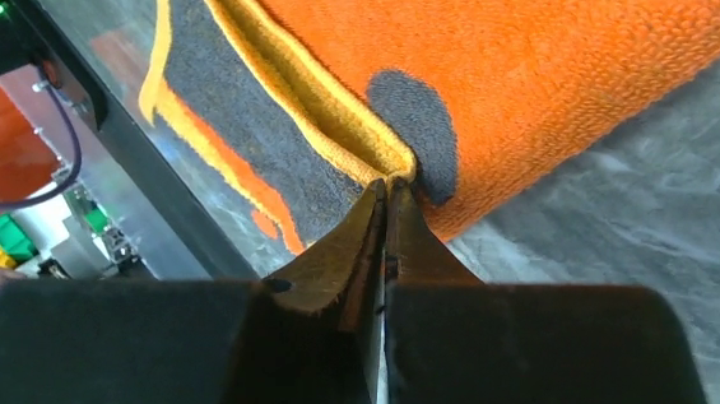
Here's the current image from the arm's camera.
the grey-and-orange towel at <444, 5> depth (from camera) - 108 millimetres
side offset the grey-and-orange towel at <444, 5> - Right 13 millimetres
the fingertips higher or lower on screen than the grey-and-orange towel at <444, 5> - Lower
